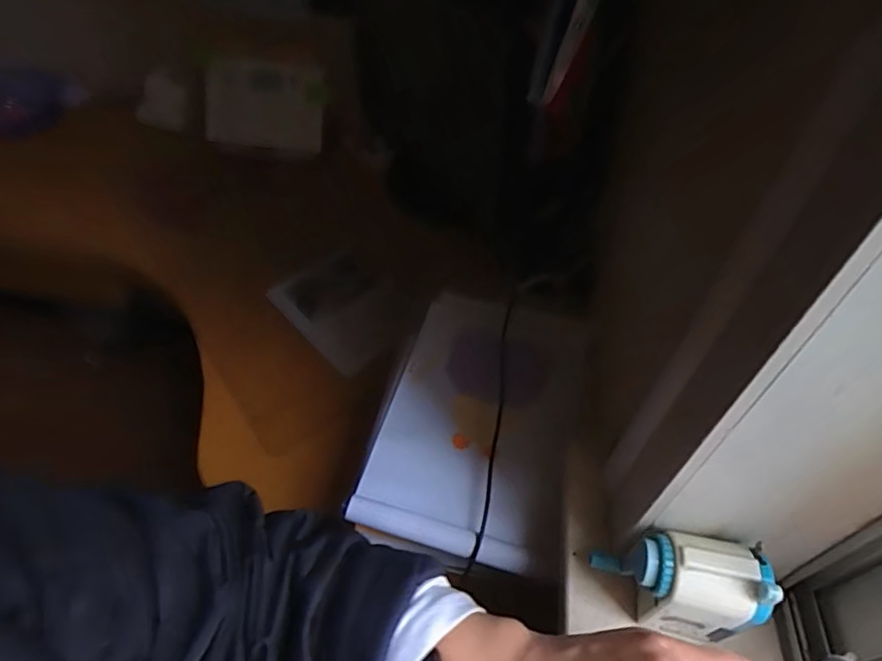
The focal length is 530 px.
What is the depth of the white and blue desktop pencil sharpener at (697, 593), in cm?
32.8
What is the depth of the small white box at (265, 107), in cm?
97.0
